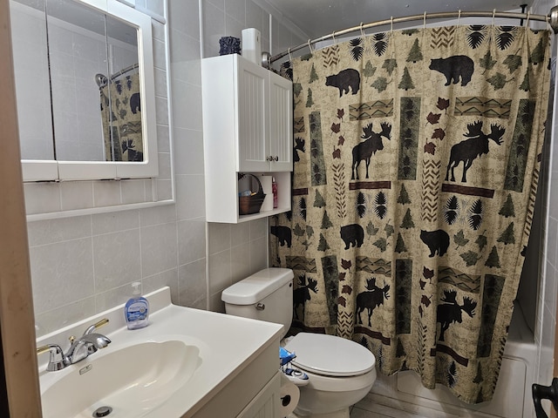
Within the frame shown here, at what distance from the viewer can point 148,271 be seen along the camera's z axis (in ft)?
4.77

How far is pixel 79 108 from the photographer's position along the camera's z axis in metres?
1.17

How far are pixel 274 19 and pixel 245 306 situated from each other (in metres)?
1.71

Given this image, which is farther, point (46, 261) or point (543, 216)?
point (543, 216)

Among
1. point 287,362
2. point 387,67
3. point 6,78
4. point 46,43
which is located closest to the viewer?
point 6,78

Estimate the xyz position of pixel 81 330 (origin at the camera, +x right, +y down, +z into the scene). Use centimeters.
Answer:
(-63, 39, 119)

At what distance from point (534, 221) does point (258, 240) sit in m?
1.52

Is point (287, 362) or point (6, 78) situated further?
point (287, 362)

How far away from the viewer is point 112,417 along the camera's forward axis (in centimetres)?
102

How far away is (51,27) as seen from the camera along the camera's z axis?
1089mm

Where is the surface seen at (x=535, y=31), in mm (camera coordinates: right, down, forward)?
(1157, -800, 1679)

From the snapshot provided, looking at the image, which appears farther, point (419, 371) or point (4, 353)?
point (419, 371)

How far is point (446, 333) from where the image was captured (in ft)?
6.39

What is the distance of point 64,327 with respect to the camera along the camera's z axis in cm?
115

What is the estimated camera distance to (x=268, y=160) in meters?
1.95

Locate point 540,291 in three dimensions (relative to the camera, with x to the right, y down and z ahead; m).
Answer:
(1.23, 0.39, 1.75)

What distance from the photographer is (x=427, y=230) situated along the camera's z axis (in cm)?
188

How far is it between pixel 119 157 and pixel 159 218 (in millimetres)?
297

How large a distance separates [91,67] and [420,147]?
4.90 feet

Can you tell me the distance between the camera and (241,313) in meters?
1.78

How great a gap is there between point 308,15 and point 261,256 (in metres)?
1.54

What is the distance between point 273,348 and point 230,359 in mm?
232

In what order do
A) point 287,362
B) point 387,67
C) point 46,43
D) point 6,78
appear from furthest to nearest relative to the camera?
point 387,67, point 287,362, point 46,43, point 6,78
